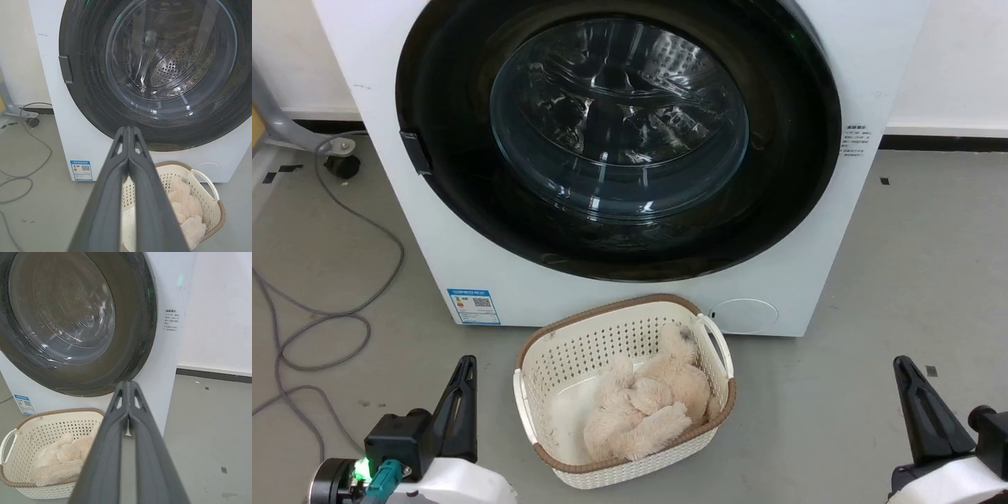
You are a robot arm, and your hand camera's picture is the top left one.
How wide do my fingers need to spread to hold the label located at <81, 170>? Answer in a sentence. Width-wise, the label located at <81, 170> comes in at 7.1 cm.
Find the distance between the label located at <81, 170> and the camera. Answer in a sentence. The label located at <81, 170> lies at roughly 63.6 cm from the camera.
